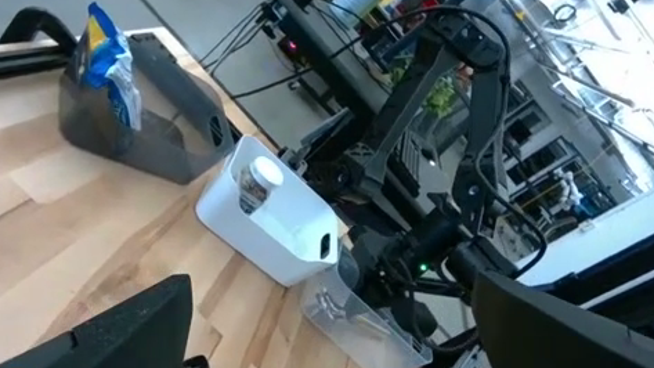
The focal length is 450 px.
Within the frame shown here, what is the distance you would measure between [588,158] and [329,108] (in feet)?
8.595

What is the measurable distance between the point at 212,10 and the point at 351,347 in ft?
11.407

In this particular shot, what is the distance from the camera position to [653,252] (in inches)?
25.77

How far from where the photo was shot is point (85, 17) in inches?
85.21

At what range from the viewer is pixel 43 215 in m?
0.393

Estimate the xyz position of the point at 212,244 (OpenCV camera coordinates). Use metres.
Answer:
(-0.146, 0.076, 0.555)

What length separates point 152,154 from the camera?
1.708ft

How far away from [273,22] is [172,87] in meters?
0.587

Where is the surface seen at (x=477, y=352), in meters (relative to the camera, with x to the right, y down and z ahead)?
(0.247, 0.277, 0.739)

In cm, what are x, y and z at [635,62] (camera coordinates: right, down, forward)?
(276.4, -108.2, 429.7)

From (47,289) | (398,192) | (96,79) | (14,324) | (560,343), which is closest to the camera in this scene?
(560,343)

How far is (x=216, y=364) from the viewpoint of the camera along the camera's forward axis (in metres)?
0.442

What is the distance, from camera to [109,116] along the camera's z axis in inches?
18.31

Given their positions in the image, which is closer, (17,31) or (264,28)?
(17,31)

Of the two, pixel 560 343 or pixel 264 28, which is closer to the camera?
pixel 560 343

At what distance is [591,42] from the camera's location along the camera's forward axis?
14.432 ft

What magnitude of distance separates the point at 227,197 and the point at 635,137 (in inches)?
191.58

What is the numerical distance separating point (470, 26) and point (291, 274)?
0.413 m

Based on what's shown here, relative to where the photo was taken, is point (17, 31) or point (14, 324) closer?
point (14, 324)

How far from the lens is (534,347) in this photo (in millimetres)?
84

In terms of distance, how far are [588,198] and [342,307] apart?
4.444 meters

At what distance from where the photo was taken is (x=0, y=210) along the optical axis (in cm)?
36.2

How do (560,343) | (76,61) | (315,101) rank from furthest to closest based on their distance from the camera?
(315,101) → (76,61) → (560,343)
